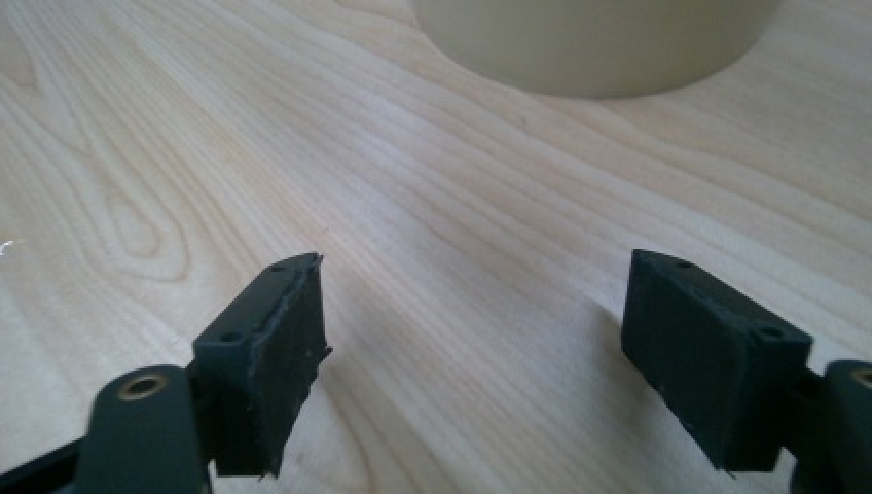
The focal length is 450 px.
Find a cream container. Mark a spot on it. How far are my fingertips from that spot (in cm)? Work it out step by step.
Where the fingertips would meet: pixel (470, 272), depth ~ 11.2 cm
Cream container: pixel (597, 48), depth ~ 12.7 cm
Ahead = object depth - fingertip depth = 12.7 - 11.2 = 1.5 cm
Right of the fingertips ~ 3.7 cm
Down from the fingertips ~ -6.3 cm
Distance = sqrt(ahead**2 + right**2 + down**2) = sqrt(1.5**2 + 3.7**2 + (-6.3)**2) = 7.5 cm
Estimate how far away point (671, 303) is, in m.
0.075
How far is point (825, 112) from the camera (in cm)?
13.2
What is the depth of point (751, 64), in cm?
14.5
